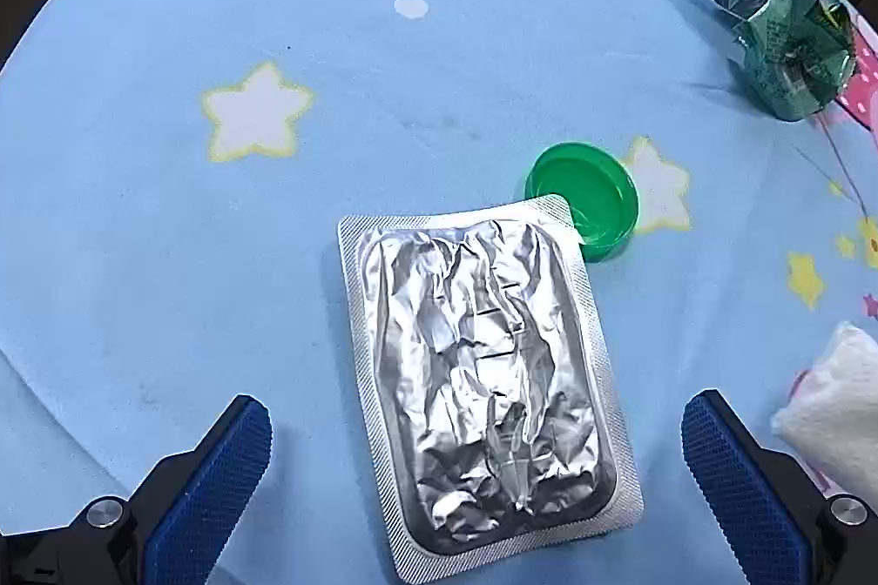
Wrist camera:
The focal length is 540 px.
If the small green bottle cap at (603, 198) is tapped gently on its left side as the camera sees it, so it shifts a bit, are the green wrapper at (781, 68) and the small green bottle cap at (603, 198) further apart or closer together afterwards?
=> Closer together.
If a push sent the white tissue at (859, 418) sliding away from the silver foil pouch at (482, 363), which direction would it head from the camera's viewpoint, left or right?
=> Right.
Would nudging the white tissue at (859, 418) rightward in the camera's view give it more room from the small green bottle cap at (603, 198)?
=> Yes.
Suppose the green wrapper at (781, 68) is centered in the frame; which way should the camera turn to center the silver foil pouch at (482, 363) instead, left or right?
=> Left.
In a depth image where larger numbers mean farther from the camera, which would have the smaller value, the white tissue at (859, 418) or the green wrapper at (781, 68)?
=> The white tissue.
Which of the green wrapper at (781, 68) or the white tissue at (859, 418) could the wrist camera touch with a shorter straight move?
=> The white tissue.
